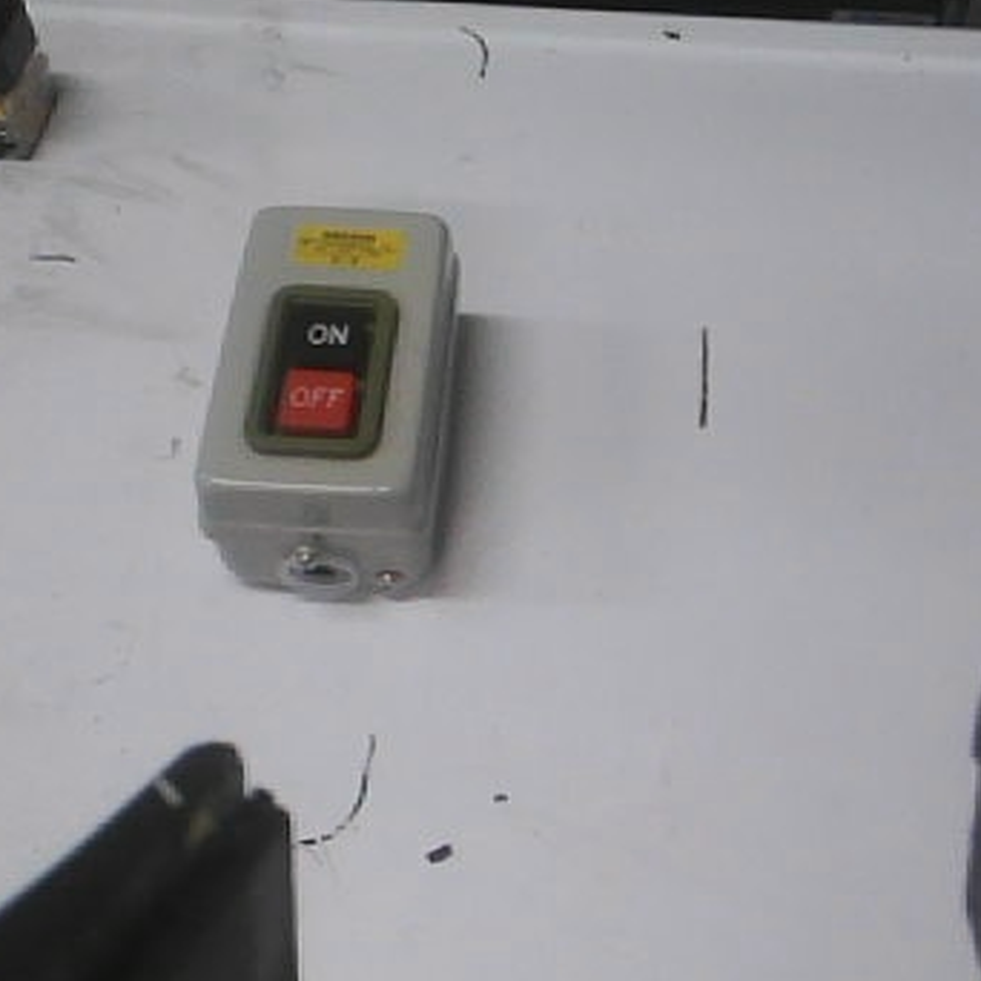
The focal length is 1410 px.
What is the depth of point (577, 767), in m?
0.357
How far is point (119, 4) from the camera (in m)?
0.512
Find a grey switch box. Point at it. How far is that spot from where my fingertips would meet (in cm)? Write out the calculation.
Where the fingertips would meet: at (630, 835), depth ≈ 11.7 cm
Grey switch box: at (319, 468), depth ≈ 34.5 cm
Ahead = object depth - fingertip depth = 34.5 - 11.7 = 22.8 cm
Right of the fingertips ≈ -7.0 cm
Down from the fingertips ≈ -2.7 cm
Total distance = sqrt(ahead^2 + right^2 + down^2) = sqrt(22.8^2 + (-7.0)^2 + (-2.7)^2) = 24.0 cm
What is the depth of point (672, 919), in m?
0.337
